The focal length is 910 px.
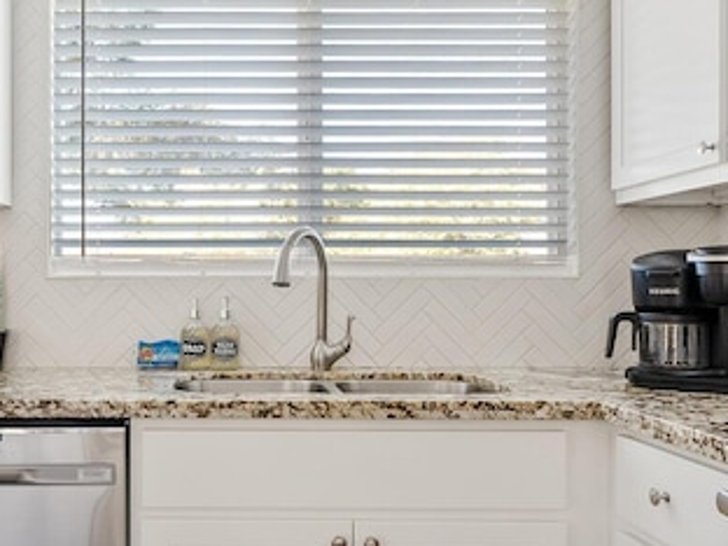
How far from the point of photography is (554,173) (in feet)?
8.64

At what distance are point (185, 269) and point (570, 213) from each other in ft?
3.55

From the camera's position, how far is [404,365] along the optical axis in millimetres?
2518

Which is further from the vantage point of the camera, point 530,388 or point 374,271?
point 374,271

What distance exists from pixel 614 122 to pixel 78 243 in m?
1.48

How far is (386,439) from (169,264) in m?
0.93

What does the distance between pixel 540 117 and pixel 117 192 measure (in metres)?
1.20

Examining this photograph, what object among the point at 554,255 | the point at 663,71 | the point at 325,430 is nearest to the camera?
the point at 325,430

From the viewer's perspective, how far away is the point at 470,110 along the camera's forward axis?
8.54 feet

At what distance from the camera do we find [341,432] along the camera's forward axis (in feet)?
6.00

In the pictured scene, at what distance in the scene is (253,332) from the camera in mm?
2483

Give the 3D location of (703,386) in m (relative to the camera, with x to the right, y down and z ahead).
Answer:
(0.70, 0.24, 2.01)

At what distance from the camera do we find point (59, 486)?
1.73 meters

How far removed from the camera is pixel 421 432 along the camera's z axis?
1.85m

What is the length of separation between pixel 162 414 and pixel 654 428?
3.01 feet

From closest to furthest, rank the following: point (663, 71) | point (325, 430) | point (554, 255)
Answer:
point (325, 430) → point (663, 71) → point (554, 255)

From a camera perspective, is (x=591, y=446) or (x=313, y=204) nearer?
(x=591, y=446)

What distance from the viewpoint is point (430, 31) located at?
8.46 ft

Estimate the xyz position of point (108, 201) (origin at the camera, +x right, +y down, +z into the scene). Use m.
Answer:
(-0.71, -0.20, 2.46)

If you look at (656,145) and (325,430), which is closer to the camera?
(325,430)

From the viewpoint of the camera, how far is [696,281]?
6.59 feet

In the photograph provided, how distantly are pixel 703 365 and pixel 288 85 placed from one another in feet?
4.16

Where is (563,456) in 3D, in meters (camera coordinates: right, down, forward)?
(0.39, 0.37, 1.89)
